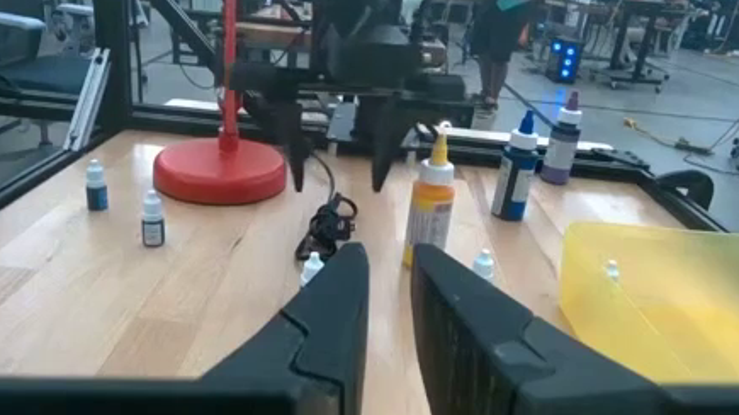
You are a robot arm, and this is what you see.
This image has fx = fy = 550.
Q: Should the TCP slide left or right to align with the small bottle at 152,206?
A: left
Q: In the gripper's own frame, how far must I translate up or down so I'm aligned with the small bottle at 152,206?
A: down 12.6 cm
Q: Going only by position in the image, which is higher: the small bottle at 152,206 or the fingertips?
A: the small bottle at 152,206
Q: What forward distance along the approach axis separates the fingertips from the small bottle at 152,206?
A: 35.7 cm
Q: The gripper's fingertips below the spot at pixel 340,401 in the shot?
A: no
